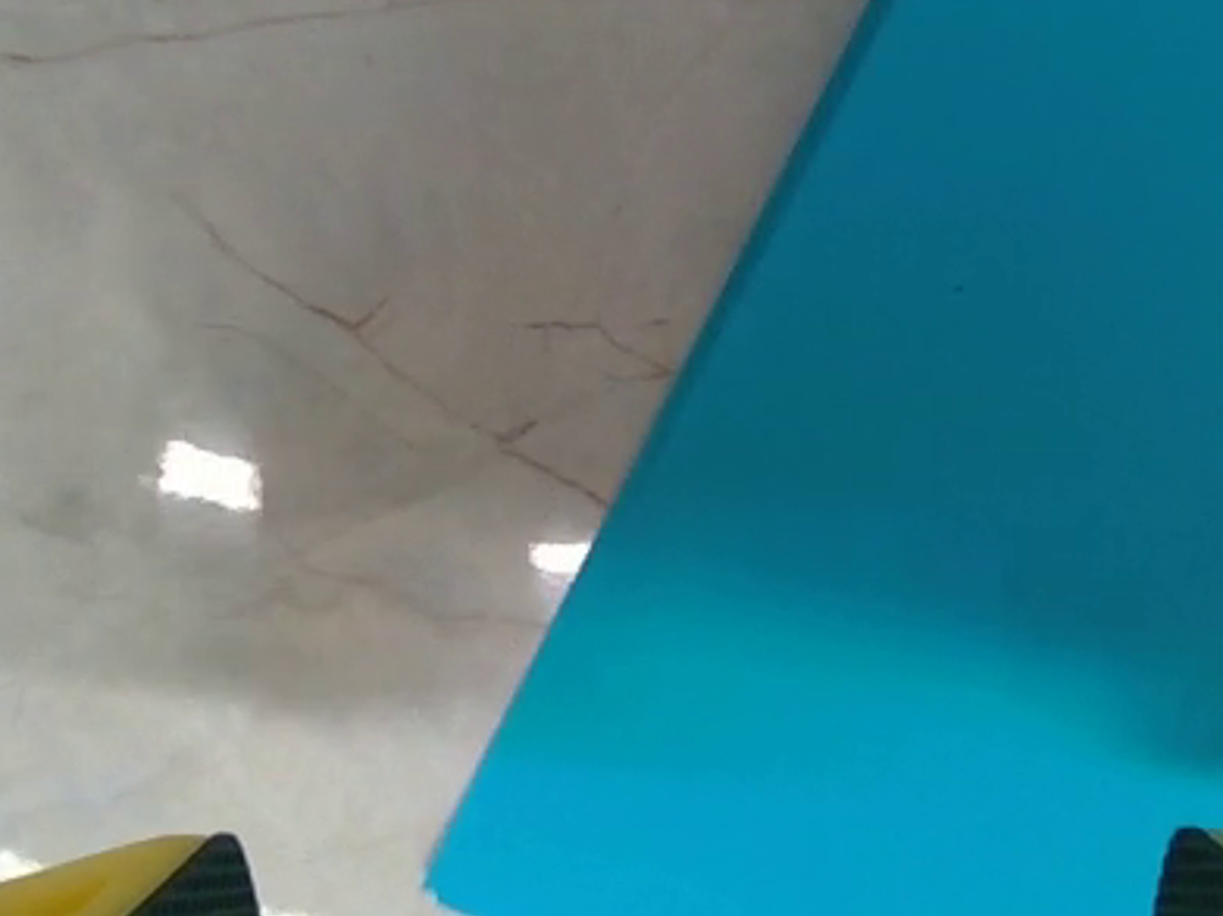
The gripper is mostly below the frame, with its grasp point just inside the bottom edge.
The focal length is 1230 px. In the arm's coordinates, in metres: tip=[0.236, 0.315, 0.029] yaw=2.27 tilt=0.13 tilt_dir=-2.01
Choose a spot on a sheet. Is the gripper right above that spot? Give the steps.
Sheet: pixel (1202, 398)
Spot straight below the gripper: (714, 764)
Offset right in the picture ≈ 0.037 m
Offset up in the picture ≈ 0.035 m
Picture right, in the arm's axes = (cos(yaw), sin(yaw)) = (cos(2.27), sin(2.27)) = (-0.644, 0.765)
Picture up, in the arm's axes = (-sin(yaw), cos(yaw)) = (-0.765, -0.644)
Move = offset right * picture right + offset up * picture up = 0.037 * (-0.644, 0.765) + 0.035 * (-0.765, -0.644) = (-0.051, 0.006) m
Goal = tip + move = (0.236, 0.315) + (-0.051, 0.006) = (0.185, 0.321) m
Distance to move = sqrt((-0.051)^2 + 0.006^2) = 0.051 m
Lined up (within 0.02 m)? 0.051 >= 0.02, so no
